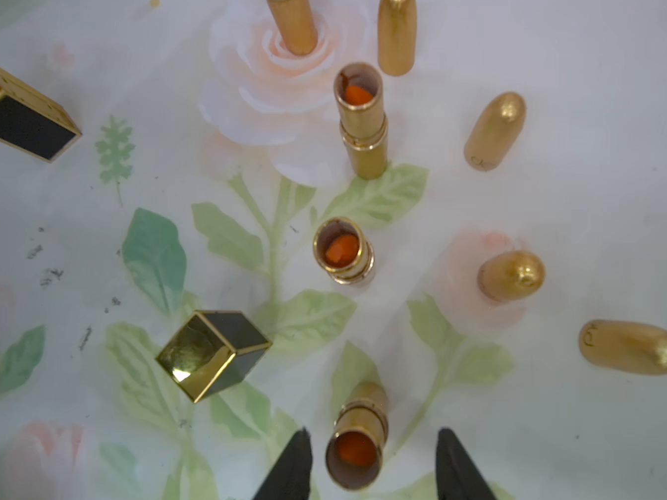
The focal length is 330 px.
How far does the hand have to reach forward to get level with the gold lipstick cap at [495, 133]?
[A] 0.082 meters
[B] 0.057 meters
A
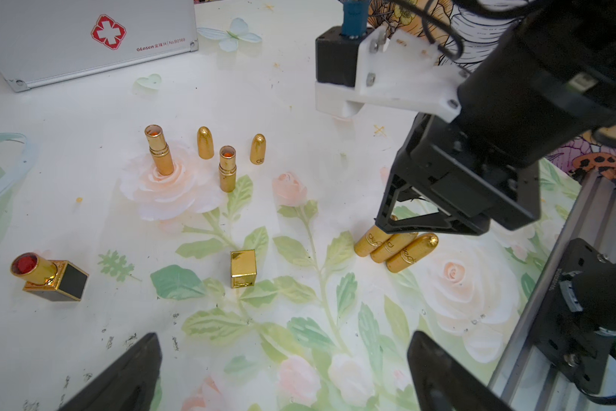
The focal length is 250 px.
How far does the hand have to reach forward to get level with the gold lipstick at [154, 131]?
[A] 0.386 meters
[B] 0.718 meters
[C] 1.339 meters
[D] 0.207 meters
D
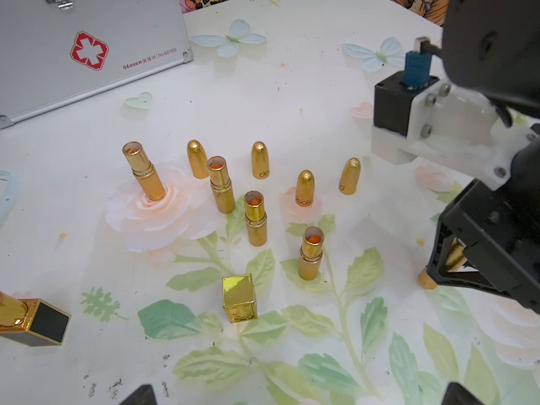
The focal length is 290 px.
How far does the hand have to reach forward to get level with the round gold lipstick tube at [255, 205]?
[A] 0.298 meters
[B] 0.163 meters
B
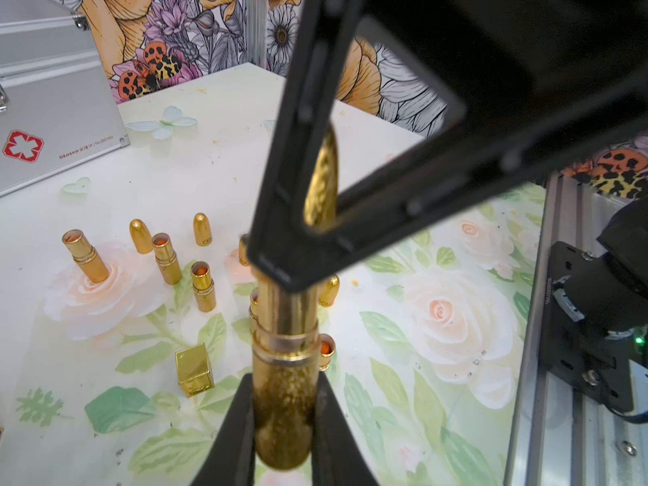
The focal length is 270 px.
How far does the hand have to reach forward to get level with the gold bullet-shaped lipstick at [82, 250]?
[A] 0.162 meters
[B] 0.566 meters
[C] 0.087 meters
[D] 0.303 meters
A
